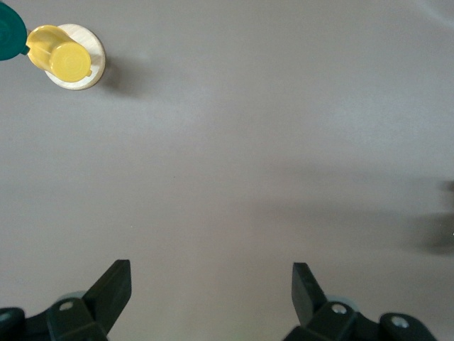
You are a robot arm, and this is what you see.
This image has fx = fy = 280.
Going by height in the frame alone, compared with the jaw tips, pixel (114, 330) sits lower.
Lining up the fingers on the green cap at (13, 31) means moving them 0.24 m to the left and 0.21 m up.
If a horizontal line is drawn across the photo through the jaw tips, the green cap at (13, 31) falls above it.
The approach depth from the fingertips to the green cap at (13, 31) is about 0.18 m.
